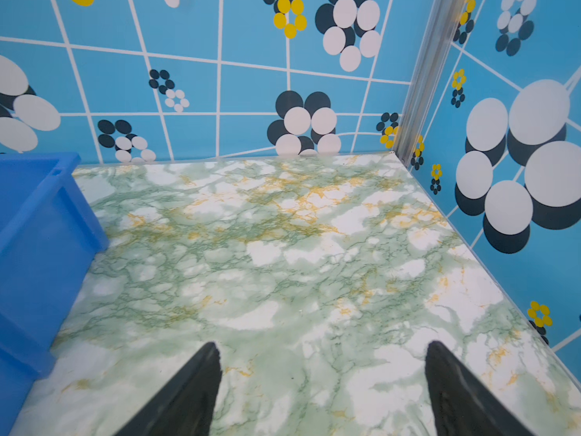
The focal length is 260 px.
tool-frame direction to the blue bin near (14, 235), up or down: Down.
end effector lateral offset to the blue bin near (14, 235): Left: 23.8 centimeters.
